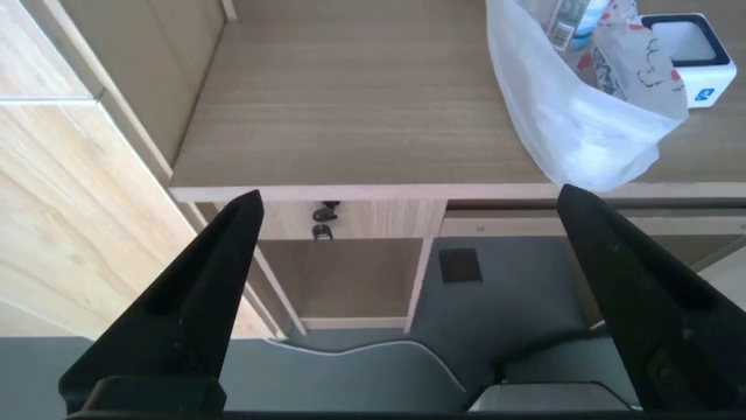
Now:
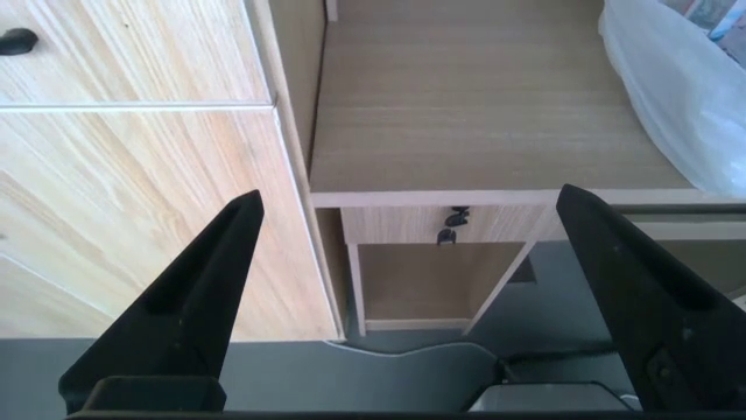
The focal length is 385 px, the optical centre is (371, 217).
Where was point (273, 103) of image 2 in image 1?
[95, 97]
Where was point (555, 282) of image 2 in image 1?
[499, 281]
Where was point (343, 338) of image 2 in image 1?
[282, 337]
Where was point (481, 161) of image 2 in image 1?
[346, 156]
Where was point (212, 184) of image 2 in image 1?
[74, 180]
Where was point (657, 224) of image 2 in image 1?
[540, 219]
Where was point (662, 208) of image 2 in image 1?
[545, 203]
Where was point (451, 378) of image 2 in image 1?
[389, 376]
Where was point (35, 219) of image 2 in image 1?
out of view
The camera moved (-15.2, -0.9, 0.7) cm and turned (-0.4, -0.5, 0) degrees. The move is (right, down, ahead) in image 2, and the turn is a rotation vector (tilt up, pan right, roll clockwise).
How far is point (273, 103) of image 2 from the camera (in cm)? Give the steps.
In image 1: (95, 97)
Lens distortion: small
With the camera's turn undone = (95, 97) rotated by (0.4, 0.5, 0) degrees = (99, 95)
Disparity in x = 99 - 273 = -174 px
Pixels from centre = 99 - 371 = -272 px
Depth = (focal length * move right - pixels from centre * move ahead) / disparity = (385 * (-15.2) - (-272) * 0.7) / (-174) = (-5852 - (-190.4)) / (-174) = -5661.6 / (-174) = 32.5 cm
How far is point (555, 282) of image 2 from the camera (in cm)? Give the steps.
In image 1: (499, 281)
Lens distortion: small
With the camera's turn undone = (499, 281) rotated by (0.4, 0.5, 0) degrees = (503, 278)
Disparity in x = 503 - 555 = -52 px
Pixels from centre = 503 - 371 = 132 px
Depth = (focal length * move right - pixels from centre * move ahead) / disparity = (385 * (-15.2) - 132 * 0.7) / (-52) = (-5852 - 92.4) / (-52) = -5944.4 / (-52) = 114.3 cm
